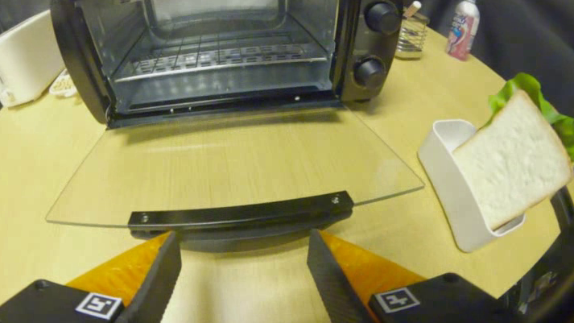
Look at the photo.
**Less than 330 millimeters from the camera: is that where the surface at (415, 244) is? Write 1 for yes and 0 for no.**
1

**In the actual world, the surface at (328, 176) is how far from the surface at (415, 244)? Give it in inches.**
4.7 inches

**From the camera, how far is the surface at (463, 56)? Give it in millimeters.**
488 millimeters

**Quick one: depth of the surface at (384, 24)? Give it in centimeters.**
21.3 centimeters

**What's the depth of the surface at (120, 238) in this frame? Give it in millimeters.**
196 millimeters

